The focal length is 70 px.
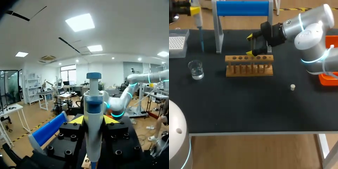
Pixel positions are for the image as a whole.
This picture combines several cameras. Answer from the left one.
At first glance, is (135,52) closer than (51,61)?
Yes

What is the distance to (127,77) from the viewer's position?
676mm

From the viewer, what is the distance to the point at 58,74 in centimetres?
656.3

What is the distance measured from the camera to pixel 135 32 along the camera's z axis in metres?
1.46

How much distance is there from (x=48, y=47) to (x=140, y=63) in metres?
6.01

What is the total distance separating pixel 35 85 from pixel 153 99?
7.27 meters

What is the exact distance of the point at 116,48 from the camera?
9.690ft

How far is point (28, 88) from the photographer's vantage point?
3474mm

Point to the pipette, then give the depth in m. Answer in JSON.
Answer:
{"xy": [93, 123], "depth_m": 0.093}

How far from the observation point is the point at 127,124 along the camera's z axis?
0.60 meters

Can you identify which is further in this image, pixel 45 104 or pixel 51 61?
pixel 51 61

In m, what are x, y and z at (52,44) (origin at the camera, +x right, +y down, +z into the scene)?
(-1.254, -1.506, 2.354)

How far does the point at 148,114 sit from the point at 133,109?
2.092 feet

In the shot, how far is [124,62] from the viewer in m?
4.84

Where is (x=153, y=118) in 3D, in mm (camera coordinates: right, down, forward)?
(2136, 1070, 1388)

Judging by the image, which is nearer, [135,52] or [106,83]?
[135,52]

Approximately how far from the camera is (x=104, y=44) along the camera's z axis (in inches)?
107.04

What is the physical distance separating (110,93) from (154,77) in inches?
75.81
